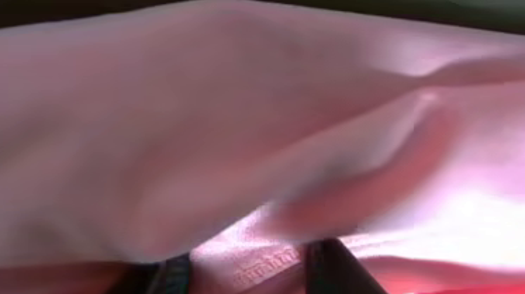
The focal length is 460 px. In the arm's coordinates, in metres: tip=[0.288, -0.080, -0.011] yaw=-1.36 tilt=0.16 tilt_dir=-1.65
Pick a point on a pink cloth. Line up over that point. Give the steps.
Pink cloth: at (231, 128)
Spot straight below the gripper: (232, 250)
Gap right in the picture ≈ -0.001 m
Gap up in the picture ≈ 0.033 m
Picture right, in the arm's axes = (cos(yaw), sin(yaw)) = (cos(-1.36), sin(-1.36)) = (0.209, -0.978)
Picture up, in the arm's axes = (-sin(yaw), cos(yaw)) = (0.978, 0.209)
Move = gap right · picture right + gap up · picture up = -0.001 · (0.209, -0.978) + 0.033 · (0.978, 0.209) = (0.032, 0.008) m
Target = tip + move = (0.288, -0.080) + (0.032, 0.008) = (0.320, -0.072) m
Length of the move = √(0.032² + 0.008²) = 0.033 m
Lined up before the move (within 0.02 m)? 0.033 ≥ 0.02, so no
